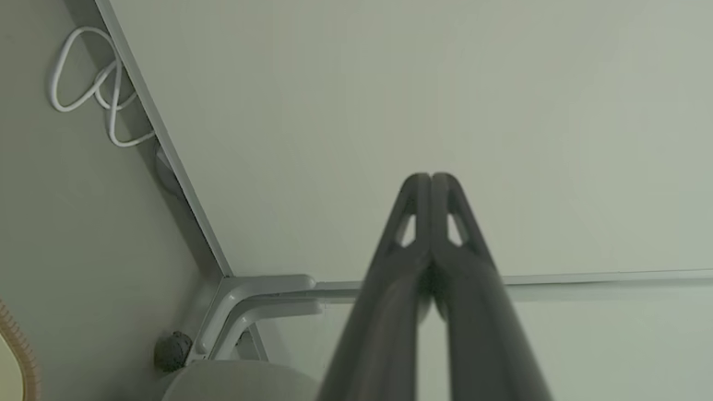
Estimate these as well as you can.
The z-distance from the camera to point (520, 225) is 78.8 cm.
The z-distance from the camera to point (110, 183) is 78.5 cm.
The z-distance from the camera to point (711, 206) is 68.5 cm.
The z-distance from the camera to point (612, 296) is 80.1 cm.
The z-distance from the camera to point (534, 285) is 85.8 cm.
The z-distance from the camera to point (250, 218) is 88.4 cm.
